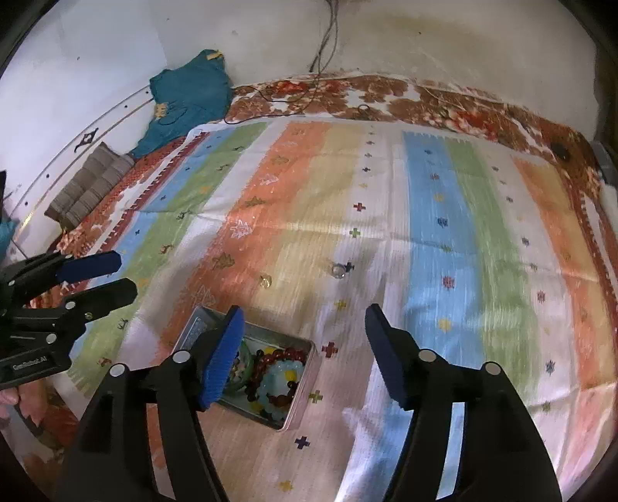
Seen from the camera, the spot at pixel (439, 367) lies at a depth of 0.068 metres.
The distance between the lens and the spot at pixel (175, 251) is 0.380 metres.
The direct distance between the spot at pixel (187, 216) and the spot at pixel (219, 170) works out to 0.158 metres.
